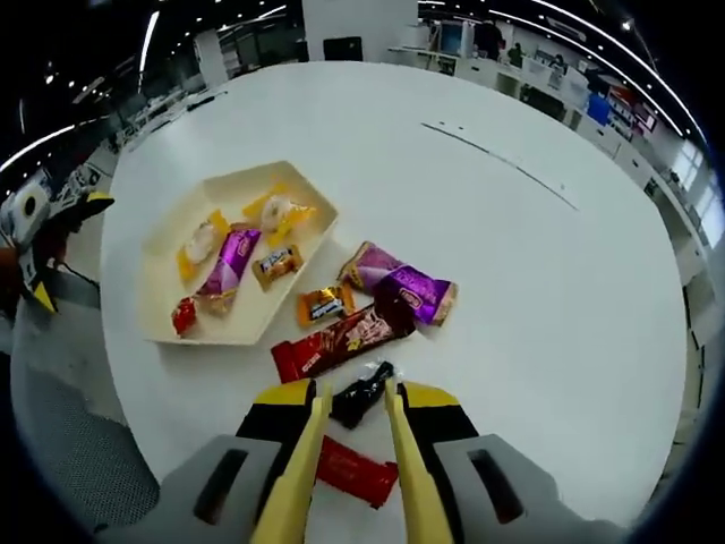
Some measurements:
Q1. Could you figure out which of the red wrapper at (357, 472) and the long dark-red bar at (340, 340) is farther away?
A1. The long dark-red bar.

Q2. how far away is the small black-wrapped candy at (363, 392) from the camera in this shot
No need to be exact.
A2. 138mm.

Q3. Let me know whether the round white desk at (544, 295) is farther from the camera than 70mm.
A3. Yes.

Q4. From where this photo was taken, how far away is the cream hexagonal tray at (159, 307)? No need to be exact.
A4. 167mm.

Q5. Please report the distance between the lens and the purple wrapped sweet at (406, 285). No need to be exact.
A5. 166mm.

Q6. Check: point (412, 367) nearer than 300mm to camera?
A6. Yes.

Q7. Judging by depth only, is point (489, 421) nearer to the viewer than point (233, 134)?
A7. Yes.

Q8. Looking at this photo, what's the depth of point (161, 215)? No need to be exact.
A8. 265mm.

